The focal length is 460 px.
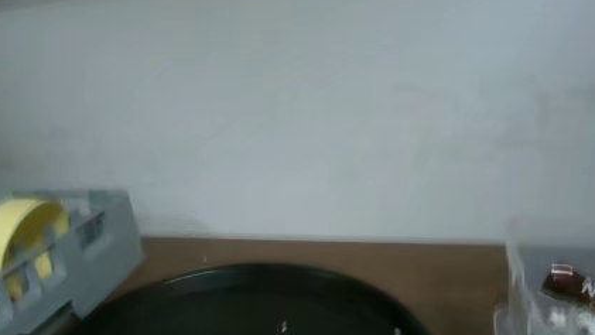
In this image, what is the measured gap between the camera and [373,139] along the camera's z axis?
2.003ft

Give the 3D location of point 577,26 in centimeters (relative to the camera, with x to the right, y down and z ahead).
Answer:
(30.4, -15.4, 53.4)

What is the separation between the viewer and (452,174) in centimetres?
60.5

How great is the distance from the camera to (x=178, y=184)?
0.684 metres

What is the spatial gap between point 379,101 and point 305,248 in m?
0.221

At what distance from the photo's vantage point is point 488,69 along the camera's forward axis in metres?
0.563

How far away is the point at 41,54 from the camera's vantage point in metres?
0.670

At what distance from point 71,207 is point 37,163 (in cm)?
14.5

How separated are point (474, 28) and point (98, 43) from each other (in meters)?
0.498

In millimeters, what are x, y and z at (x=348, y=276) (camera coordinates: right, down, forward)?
(55, 120, 503)

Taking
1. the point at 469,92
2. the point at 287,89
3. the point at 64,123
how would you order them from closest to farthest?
the point at 469,92 < the point at 287,89 < the point at 64,123

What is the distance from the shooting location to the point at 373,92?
595 mm

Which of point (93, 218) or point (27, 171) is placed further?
point (27, 171)

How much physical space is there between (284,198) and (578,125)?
369 mm

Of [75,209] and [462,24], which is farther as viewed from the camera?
[75,209]

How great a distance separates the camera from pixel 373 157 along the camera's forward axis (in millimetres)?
617

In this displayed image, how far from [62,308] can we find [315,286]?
27.9cm

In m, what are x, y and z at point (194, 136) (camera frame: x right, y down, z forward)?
(-0.150, -0.044, 0.657)

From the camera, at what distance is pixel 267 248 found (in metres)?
0.650

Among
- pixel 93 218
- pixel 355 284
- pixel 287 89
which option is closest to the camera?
pixel 355 284

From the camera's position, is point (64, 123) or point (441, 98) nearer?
point (441, 98)

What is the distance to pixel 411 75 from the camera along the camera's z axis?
0.580 m

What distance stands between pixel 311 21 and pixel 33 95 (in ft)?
1.472
